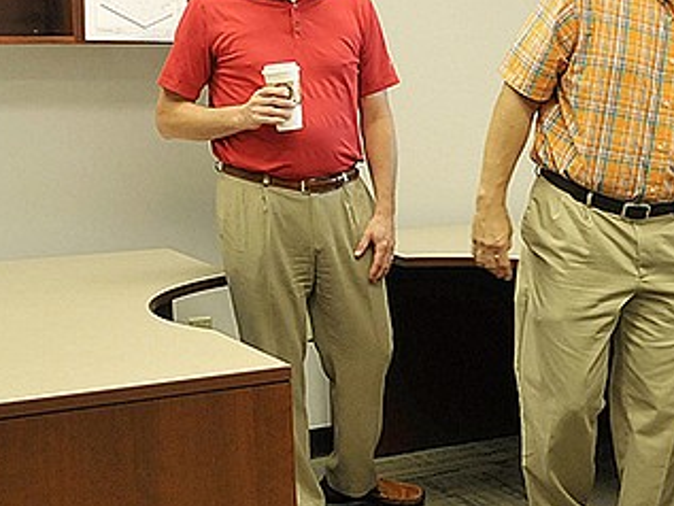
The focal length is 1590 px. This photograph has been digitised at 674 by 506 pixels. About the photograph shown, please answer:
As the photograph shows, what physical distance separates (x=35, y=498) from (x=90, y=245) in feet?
6.24

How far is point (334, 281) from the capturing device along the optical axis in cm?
389

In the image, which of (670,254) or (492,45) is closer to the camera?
(670,254)

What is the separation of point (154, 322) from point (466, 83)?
6.26 feet

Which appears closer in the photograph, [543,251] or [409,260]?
[543,251]

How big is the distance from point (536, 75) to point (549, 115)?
0.37 ft

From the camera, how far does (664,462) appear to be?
3.38m

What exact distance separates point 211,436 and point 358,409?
1.38 meters

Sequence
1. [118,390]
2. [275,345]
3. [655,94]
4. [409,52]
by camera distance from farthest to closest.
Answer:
[409,52] → [275,345] → [655,94] → [118,390]

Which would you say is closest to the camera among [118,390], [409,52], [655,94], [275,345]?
[118,390]

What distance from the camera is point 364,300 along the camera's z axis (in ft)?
12.9

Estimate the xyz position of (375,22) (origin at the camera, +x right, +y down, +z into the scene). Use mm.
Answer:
(95, -569, 3935)

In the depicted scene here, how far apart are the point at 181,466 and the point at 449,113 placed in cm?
234

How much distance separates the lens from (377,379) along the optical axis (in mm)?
4028

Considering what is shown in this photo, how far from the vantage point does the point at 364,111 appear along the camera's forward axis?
3.97 m

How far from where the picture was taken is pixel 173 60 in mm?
3756

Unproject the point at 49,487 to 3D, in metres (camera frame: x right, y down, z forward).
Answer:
(-0.45, 0.38, 2.60)

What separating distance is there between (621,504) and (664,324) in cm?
42

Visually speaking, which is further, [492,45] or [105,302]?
[492,45]

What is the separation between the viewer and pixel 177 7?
4132mm

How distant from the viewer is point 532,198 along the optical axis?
3.43 meters

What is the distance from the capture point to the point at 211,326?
4628 mm

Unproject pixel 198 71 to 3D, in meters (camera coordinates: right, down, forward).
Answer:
(-0.32, -0.42, 3.76)
